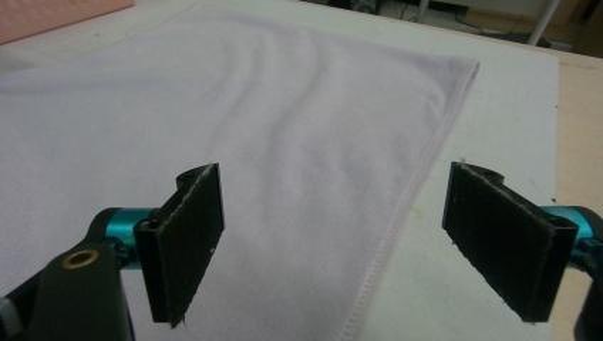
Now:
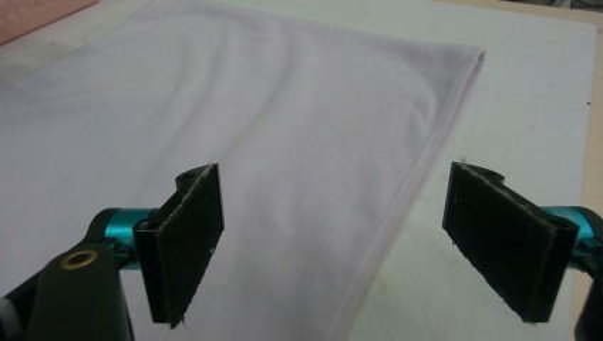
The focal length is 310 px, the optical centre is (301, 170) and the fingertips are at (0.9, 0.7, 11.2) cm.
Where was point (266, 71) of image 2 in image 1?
[302, 67]
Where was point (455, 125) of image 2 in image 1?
[461, 113]
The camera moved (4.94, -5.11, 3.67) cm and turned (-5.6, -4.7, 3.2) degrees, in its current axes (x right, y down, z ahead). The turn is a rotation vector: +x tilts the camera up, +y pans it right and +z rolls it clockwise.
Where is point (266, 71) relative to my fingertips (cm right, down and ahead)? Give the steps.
In image 1: (302, 67)
Lens distortion: small
Without the rotation = (302, 67) rotated by (5.6, 4.7, -3.2) degrees = (321, 31)
Shift in x = 321 − 266 = 55 px
Pixels from centre = 321 − 301 = 20 px
Depth = (focal length × move right − pixels from centre × move ahead) / shift = (310 × 4.94 − 20 × 3.67) / 55 = (1531.4 − 73.4) / 55 = 1458 / 55 = 26.5 cm
Right of the camera = (x − centre x) × depth / focal length = (266 − 301) × 26.5 / 310 = -3.0 cm
Down from the camera = (y − centre y) × depth / focal length = (71 − 170) × 26.5 / 310 = -8.5 cm
Offset = (right, down, depth) − fingertips = (-3.0, -8.5, 26.5) − (0.9, 0.7, 11.2) = (-3.9, -9.2, 15.3) cm
Would closing now pinch that exact spot? no
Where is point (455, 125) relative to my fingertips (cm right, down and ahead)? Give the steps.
In image 1: (461, 113)
Lens distortion: small
Without the rotation = (461, 113) rotated by (5.6, 4.7, -3.2) degrees = (495, 67)
Shift in y = 67 − 125 = -58 px
Pixels from centre = 67 − 170 = -103 px
Depth = (focal length × move down − pixels from centre × move ahead) / shift = (310 × (-5.11) − (-103) × 3.67) / (-58) = (-1584.1 − (-378.01)) / (-58) = -1206.09 / (-58) = 20.8 cm
Right of the camera = (x − centre x) × depth / focal length = (455 − 301) × 20.8 / 310 = 10.3 cm
Down from the camera = (y − centre y) × depth / focal length = (125 − 170) × 20.8 / 310 = -3.0 cm
Offset = (right, down, depth) − fingertips = (10.3, -3.0, 20.8) − (0.9, 0.7, 11.2) = (9.4, -3.7, 9.6) cm
Would closing now pinch that exact spot? no
